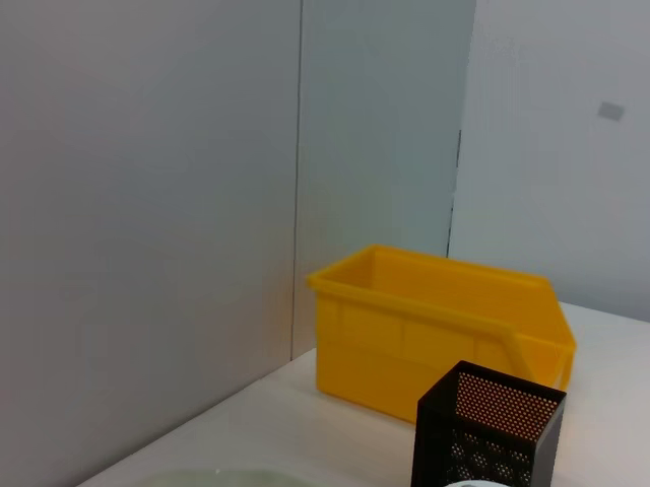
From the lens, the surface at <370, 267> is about 66.4 centimeters away.
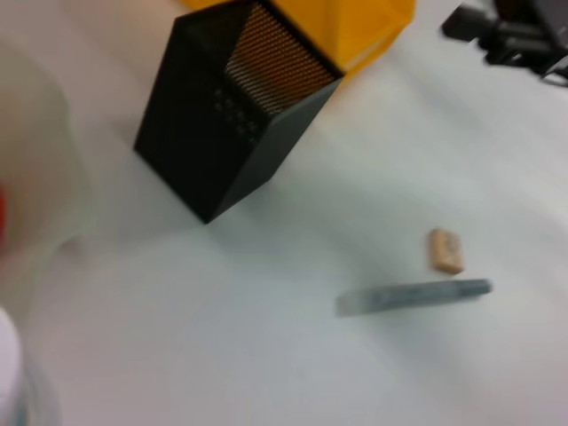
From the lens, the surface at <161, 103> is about 31.4 centimeters away.
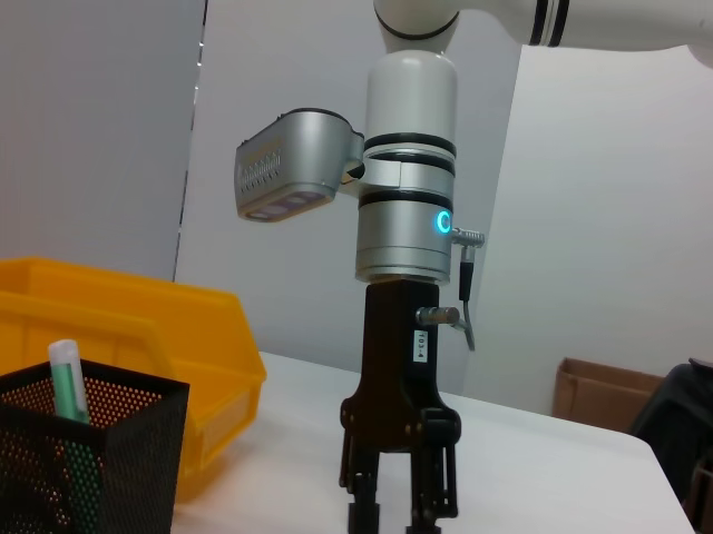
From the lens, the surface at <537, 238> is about 282.3 centimeters away.
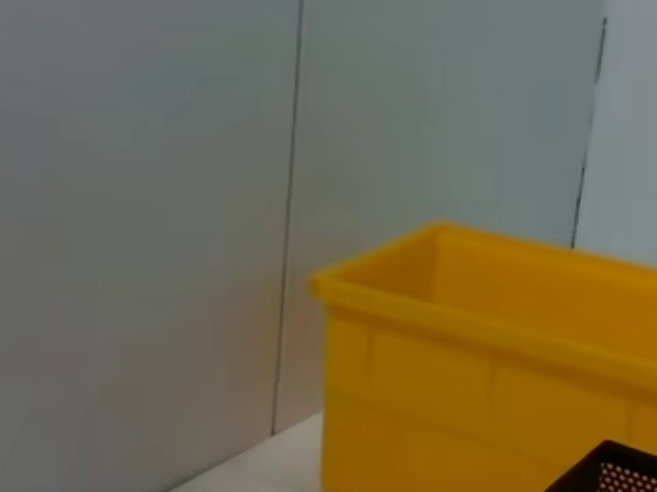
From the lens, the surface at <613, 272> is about 62.4 centimeters away.
